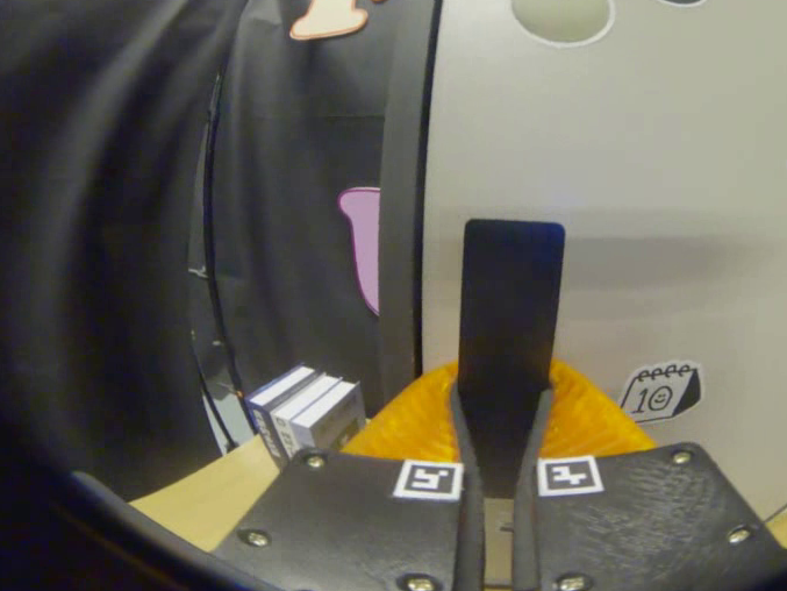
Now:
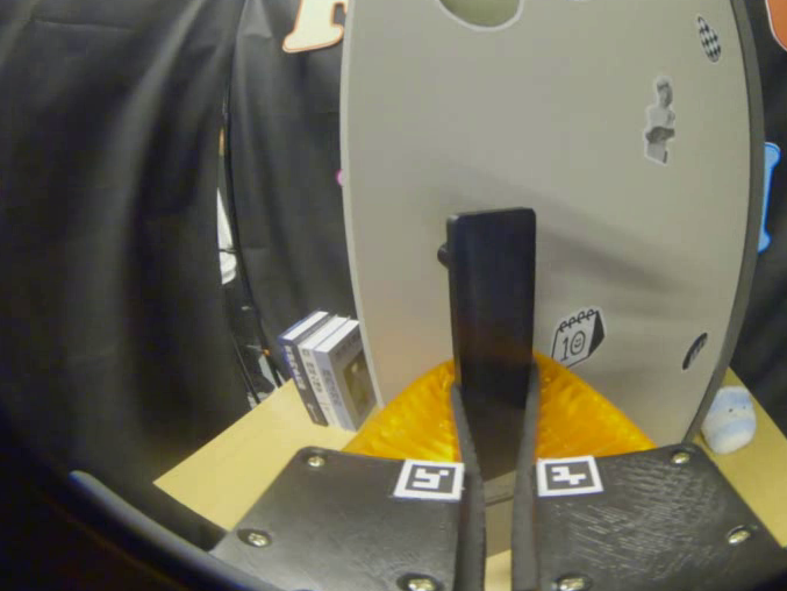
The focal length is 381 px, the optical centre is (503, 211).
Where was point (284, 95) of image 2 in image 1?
[285, 93]
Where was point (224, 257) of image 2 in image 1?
[195, 281]
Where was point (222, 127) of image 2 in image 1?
[207, 124]
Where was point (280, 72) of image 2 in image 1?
[284, 65]
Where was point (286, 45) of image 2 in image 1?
[295, 32]
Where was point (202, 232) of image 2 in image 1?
[171, 246]
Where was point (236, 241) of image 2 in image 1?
[210, 264]
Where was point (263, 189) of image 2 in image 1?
[246, 202]
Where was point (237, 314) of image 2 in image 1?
[207, 349]
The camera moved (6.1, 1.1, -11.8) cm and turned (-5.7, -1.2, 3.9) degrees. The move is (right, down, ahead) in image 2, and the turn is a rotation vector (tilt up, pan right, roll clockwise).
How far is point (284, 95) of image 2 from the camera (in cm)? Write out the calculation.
Same point in image 1: (285, 93)
Lens distortion: too large to triangulate
Depth by eye ≈ 69.2 cm
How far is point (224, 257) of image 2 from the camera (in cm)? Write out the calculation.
Same point in image 1: (195, 281)
Lens distortion: too large to triangulate
Depth by eye ≈ 71.6 cm
